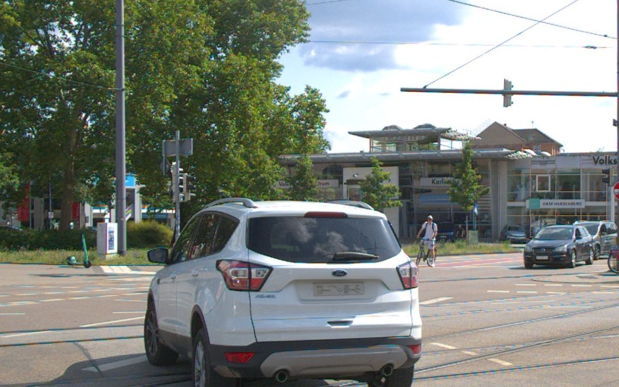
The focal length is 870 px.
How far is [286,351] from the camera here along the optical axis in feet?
20.3

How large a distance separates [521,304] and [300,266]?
35.6 feet

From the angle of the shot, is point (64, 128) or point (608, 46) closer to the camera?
point (608, 46)

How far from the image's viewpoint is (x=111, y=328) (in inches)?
517

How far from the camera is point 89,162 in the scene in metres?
50.8

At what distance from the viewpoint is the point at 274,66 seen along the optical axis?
5757 cm

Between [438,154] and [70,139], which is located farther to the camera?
[438,154]

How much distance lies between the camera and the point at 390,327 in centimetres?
637

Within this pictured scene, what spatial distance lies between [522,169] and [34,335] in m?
68.3

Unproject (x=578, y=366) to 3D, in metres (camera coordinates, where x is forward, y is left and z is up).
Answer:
(8.84, -2.82, -1.74)

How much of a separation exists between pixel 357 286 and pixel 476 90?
79.0 feet

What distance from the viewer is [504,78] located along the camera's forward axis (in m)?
29.0

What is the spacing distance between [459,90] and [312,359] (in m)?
24.7

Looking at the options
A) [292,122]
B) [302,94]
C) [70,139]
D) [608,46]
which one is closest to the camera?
[608,46]

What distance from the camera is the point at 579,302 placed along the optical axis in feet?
53.2

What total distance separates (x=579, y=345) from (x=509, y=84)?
1973 cm

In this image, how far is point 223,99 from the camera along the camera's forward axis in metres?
50.5

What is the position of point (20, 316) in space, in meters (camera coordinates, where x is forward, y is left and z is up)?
(14.69, 4.71, -1.94)

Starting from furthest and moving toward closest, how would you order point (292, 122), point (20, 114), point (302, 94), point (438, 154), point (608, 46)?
point (438, 154), point (302, 94), point (292, 122), point (20, 114), point (608, 46)

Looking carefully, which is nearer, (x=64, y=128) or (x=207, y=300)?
(x=207, y=300)

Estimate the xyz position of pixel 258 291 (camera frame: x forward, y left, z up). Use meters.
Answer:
(6.13, 0.35, -0.66)

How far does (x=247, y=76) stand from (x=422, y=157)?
2854 centimetres

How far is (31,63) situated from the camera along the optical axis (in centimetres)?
4489
